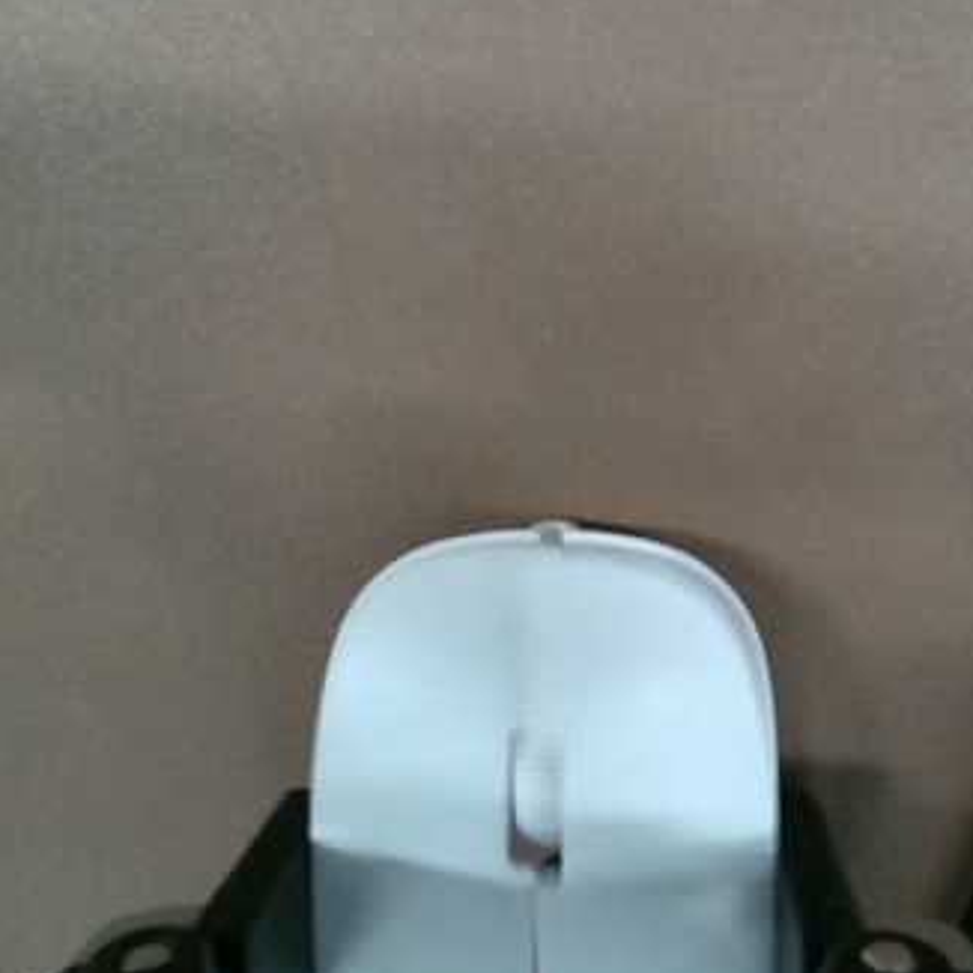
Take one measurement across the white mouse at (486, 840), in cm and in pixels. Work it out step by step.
Actual size ≈ 5.3 cm
Opposite edges: (314, 840), (774, 840)
Size in pixels = 774 - 314 = 460 px
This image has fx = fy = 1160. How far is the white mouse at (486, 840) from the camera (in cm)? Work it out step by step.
Depth = focal length × actual size / size in pixels = 1160 × 5.3 / 460 = 13.4 cm
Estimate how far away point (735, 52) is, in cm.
12.6
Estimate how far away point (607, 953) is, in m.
0.131
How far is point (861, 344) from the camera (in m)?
0.133
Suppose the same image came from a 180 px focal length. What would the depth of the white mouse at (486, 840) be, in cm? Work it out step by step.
Depth = focal length × actual size / size in pixels = 180 × 5.3 / 460 = 2.1 cm
